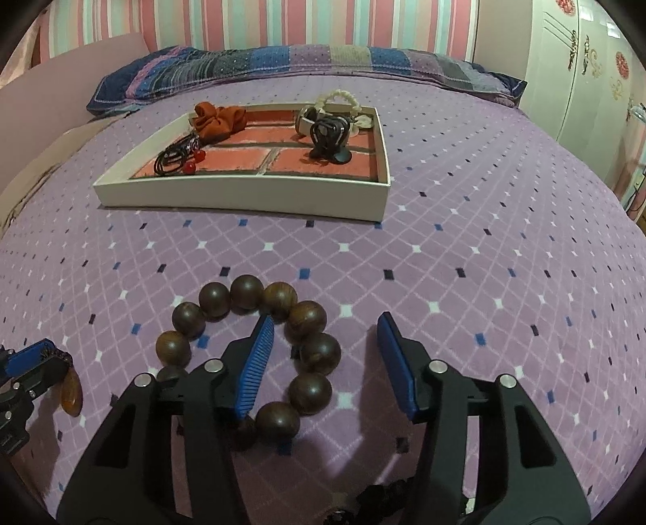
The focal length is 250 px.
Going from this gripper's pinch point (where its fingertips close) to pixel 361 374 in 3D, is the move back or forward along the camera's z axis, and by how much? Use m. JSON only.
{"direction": "back", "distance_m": 0.018}

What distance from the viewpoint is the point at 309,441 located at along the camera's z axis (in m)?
0.089

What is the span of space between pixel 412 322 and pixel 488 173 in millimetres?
270

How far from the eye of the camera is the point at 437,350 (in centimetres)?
11.8

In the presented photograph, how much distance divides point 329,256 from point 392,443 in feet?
0.393

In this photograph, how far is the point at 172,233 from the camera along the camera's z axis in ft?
0.597

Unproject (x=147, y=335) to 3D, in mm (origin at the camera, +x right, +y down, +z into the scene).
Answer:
(-107, 48, 120)

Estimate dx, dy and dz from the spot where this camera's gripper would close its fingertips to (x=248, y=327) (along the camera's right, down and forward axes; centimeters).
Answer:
(-4.1, 0.2, 0.1)

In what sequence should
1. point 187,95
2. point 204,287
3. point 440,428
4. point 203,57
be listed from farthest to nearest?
point 203,57, point 187,95, point 204,287, point 440,428

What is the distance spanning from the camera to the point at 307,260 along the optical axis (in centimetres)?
16.5

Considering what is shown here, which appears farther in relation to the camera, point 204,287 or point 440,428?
point 204,287

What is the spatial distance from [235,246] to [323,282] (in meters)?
0.070

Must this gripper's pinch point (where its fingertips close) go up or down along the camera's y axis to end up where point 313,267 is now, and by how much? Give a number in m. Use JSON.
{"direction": "up", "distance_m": 0.030}

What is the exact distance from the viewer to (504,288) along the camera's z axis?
0.145 meters

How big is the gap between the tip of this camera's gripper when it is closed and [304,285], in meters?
0.031

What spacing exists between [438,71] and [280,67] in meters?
0.666

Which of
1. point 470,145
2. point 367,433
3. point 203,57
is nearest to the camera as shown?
point 367,433

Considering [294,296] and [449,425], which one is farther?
[294,296]

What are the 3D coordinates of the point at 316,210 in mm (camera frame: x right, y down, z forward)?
(-4, -36, 190)

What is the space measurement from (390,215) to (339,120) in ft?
0.394

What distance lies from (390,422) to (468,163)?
328 millimetres

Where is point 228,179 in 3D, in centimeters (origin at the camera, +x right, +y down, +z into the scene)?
(-7.2, -6.0, 17.7)

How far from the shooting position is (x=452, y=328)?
0.127 meters

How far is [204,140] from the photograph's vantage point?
0.986 ft

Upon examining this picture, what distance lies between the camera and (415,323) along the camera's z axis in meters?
0.131

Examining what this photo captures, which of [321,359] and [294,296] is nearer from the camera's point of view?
[321,359]

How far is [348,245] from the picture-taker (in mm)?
174
